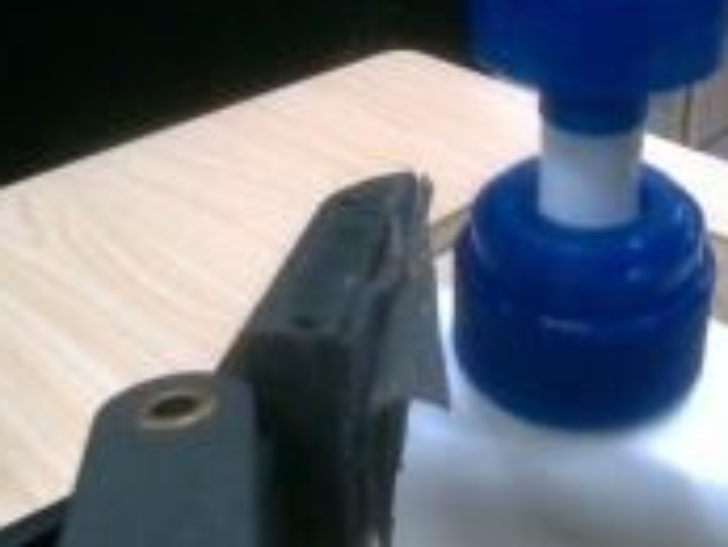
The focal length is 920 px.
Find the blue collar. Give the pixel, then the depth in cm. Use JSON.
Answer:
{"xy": [578, 292], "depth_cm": 10.8}

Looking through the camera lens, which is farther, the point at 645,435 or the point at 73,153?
the point at 73,153

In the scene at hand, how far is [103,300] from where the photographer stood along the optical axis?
509 millimetres

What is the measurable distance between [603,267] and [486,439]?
2.6cm

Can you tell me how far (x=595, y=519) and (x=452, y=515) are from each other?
19mm

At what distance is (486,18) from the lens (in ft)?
0.33

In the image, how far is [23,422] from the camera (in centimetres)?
43.8

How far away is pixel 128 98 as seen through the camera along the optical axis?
1.51 m

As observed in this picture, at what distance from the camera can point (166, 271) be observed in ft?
1.73

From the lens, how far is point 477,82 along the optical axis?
0.71 metres

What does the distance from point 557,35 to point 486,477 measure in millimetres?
61

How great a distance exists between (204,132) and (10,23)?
2.673 feet

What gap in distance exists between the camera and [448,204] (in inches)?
22.17

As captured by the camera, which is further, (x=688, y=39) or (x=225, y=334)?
(x=225, y=334)

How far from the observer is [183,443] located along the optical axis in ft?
0.22

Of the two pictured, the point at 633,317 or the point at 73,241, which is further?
the point at 73,241

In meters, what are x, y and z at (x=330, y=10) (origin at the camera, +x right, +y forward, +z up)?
(-0.059, 1.686, 0.485)

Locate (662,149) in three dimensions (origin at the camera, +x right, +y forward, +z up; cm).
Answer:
(20.7, 60.7, 8.5)
